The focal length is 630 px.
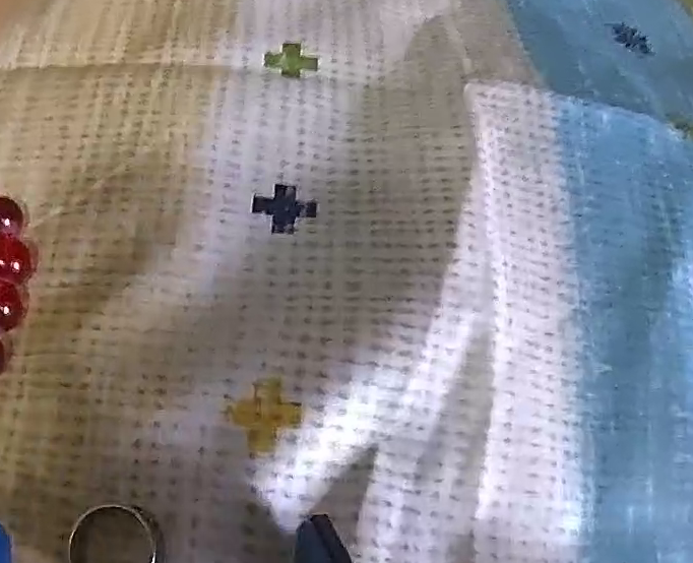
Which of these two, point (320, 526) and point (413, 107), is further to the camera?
point (413, 107)

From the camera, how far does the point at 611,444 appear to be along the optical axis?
0.481ft

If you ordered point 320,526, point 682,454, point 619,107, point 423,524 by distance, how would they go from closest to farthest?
1. point 320,526
2. point 423,524
3. point 682,454
4. point 619,107

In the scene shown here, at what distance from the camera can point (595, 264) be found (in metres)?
0.169

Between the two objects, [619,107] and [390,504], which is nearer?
[390,504]

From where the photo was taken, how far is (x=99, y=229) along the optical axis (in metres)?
0.150

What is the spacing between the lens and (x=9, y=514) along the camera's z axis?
11.3 centimetres

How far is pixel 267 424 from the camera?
0.131 metres

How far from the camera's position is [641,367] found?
0.518 ft

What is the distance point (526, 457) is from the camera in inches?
5.53

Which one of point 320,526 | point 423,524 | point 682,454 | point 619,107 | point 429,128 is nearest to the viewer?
point 320,526

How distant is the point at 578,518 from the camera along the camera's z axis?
13.6 centimetres

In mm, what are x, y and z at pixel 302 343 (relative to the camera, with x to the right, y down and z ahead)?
(-10, 14, 142)

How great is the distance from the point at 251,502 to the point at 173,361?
0.037 metres

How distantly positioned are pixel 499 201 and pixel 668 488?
8.8 centimetres

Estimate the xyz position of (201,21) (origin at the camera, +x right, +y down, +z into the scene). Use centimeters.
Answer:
(-4.3, -8.9, 19.5)

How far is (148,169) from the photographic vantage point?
161 millimetres

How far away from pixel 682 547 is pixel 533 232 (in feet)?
0.303

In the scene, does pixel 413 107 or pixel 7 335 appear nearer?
pixel 7 335

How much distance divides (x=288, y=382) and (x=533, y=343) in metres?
0.064

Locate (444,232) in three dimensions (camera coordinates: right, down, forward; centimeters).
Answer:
(2.6, -1.3, 16.2)

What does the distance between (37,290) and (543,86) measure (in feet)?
0.561
